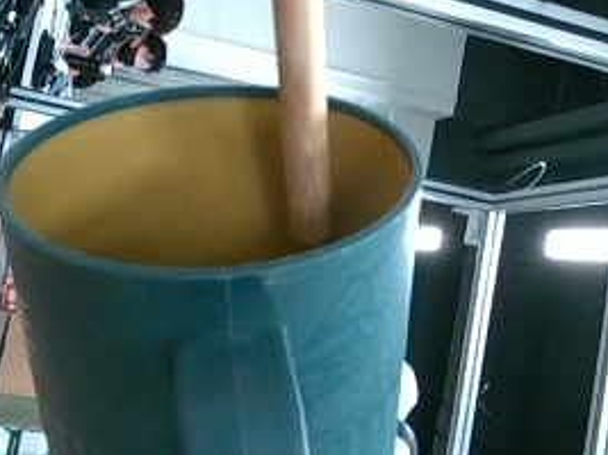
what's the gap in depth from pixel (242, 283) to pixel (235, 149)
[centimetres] 6.2cm
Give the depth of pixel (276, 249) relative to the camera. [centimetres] 20.0cm
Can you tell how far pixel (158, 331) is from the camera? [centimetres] 14.0cm
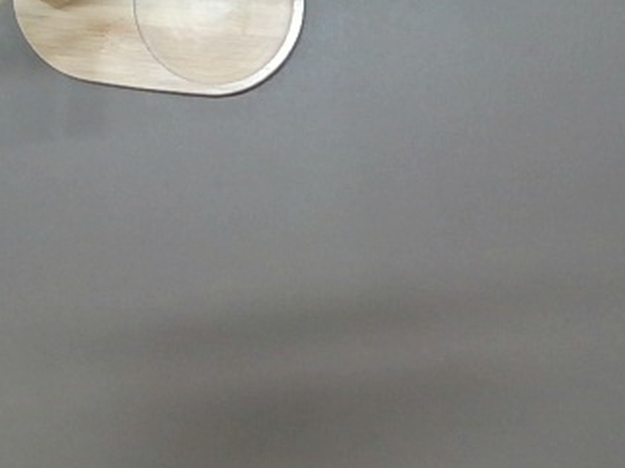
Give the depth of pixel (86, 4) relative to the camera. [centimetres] 56.4cm
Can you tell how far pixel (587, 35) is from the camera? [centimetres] 57.4cm
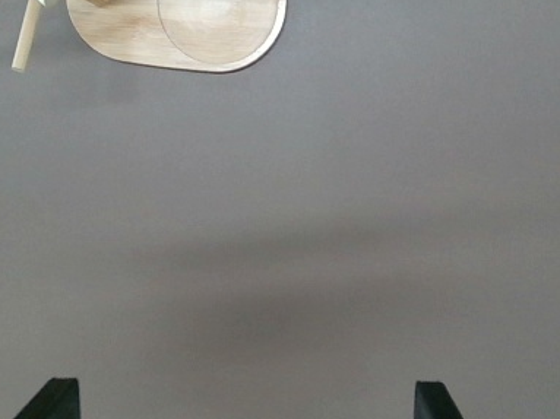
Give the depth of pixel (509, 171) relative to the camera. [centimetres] 58.5cm
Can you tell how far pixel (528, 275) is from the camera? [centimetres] 60.4cm
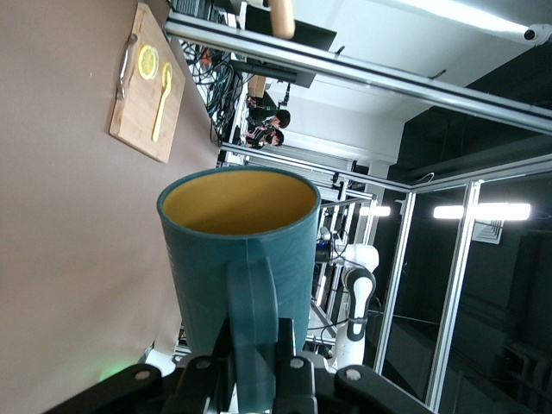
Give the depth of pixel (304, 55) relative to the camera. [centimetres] 70.8cm
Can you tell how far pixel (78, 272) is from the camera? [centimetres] 57.6cm
